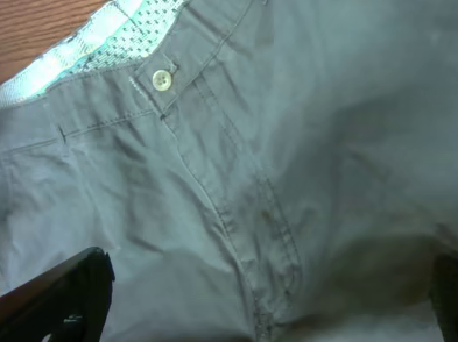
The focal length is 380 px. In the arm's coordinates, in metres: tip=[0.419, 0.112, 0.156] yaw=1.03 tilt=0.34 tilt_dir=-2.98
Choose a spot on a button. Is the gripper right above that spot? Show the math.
Button: pixel (161, 78)
Spot straight below the gripper: (326, 143)
Gap right in the picture ≈ -0.120 m
Gap up in the picture ≈ 0.041 m
Picture right, in the arm's axes = (cos(yaw), sin(yaw)) = (cos(1.03), sin(1.03)) = (0.515, 0.857)
Picture up, in the arm's axes = (-sin(yaw), cos(yaw)) = (-0.857, 0.515)
Move = gap right × picture right + gap up × picture up = -0.120 × (0.515, 0.857) + 0.041 × (-0.857, 0.515) = (-0.097, -0.082) m
New position = tip + move = (0.419, 0.112) + (-0.097, -0.082) = (0.322, 0.030) m
Distance to move = √((-0.097)² + (-0.082)²) = 0.127 m
Lined up (within 0.02 m)? 0.127 ≥ 0.02, so no
